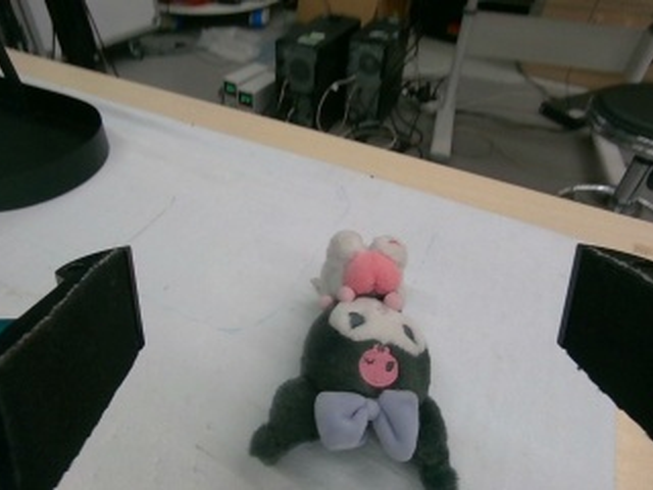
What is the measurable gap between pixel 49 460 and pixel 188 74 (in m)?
2.398

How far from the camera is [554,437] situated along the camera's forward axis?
0.760 ft

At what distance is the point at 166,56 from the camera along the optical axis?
2.360 meters

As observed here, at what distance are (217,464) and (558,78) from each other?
8.168ft

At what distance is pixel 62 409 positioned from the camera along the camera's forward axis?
6.2 centimetres

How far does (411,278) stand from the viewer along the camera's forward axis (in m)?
0.309

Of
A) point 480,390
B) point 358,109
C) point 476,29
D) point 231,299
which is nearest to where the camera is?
point 480,390

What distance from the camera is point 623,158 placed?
1577 millimetres

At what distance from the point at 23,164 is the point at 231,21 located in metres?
2.633

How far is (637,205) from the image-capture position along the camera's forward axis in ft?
3.844

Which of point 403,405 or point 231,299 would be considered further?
point 231,299

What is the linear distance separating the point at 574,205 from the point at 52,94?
52.0 cm

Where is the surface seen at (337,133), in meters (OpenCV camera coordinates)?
(0.041, -0.428, 1.713)

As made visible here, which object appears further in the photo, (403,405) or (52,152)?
(52,152)

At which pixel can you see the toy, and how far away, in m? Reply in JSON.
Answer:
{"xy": [362, 393], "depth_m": 0.199}

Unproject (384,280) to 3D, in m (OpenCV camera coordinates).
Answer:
(0.030, 0.019, 0.233)

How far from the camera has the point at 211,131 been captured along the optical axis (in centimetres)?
44.5

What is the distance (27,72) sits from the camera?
58.0cm
